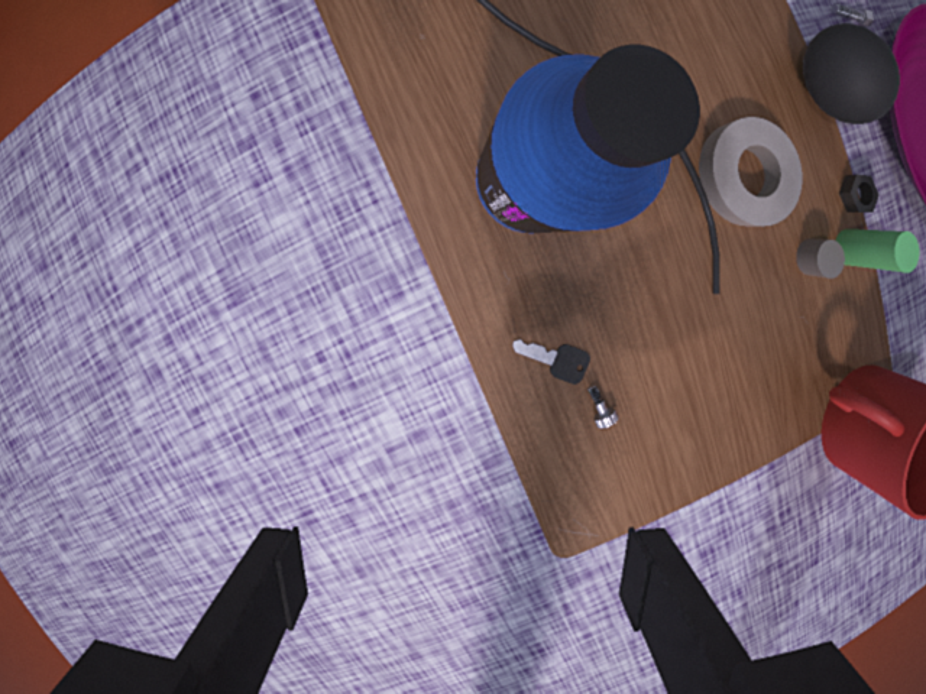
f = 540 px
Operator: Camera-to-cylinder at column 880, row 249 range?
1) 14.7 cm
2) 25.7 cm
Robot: 2
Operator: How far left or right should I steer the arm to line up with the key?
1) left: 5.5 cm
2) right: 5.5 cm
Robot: 2
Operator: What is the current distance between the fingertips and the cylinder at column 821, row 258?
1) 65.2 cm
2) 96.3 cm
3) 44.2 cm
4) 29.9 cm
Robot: 4
